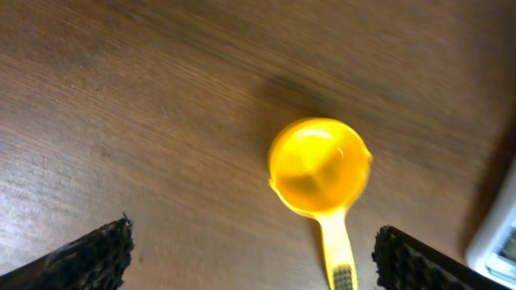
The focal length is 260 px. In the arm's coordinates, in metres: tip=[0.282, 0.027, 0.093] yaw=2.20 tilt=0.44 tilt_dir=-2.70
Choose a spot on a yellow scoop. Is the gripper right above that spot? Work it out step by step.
Yellow scoop: at (319, 155)
Where the gripper would land: (245, 186)
Offset right in the picture: about 0.055 m
Offset up in the picture: about 0.023 m
Picture right, in the arm's axes = (cos(yaw), sin(yaw)) = (cos(2.20), sin(2.20)) = (-0.589, 0.808)
Picture up, in the arm's axes = (-sin(yaw), cos(yaw)) = (-0.808, -0.589)
Move = offset right * picture right + offset up * picture up = 0.055 * (-0.589, 0.808) + 0.023 * (-0.808, -0.589) = (-0.051, 0.031) m
Target = tip + move = (0.282, 0.027) + (-0.051, 0.031) = (0.231, 0.058) m
Distance to move = sqrt((-0.051)^2 + 0.031^2) = 0.060 m
Lined up (within 0.02 m)? 0.060 >= 0.02, so no
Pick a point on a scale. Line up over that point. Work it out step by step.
Scale: at (492, 250)
Where the gripper would land: (245, 186)
Offset right in the picture: about 0.191 m
Offset up in the picture: about -0.049 m
Picture right, in the arm's axes = (cos(yaw), sin(yaw)) = (cos(2.20), sin(2.20)) = (-0.589, 0.808)
Picture up, in the arm's axes = (-sin(yaw), cos(yaw)) = (-0.808, -0.589)
Move = offset right * picture right + offset up * picture up = 0.191 * (-0.589, 0.808) + (-0.049) * (-0.808, -0.589) = (-0.073, 0.183) m
Target = tip + move = (0.282, 0.027) + (-0.073, 0.183) = (0.209, 0.210) m
Distance to move = sqrt((-0.073)^2 + 0.183^2) = 0.197 m
Lined up already (within 0.02 m)? 0.197 >= 0.02, so no
